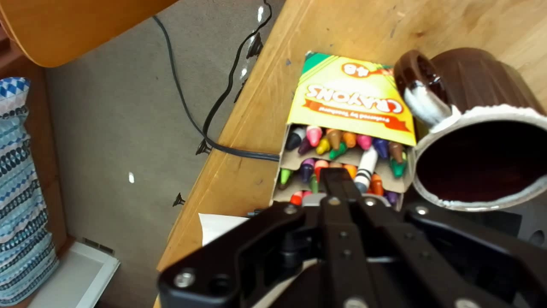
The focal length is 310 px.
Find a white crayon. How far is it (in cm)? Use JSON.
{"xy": [369, 158], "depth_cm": 17.8}
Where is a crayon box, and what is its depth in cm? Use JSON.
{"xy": [348, 101], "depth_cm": 19.5}
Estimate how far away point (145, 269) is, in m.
2.901
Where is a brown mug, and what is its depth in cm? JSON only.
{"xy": [466, 93], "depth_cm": 16.3}
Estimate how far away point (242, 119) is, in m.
0.304
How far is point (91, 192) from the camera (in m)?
2.085
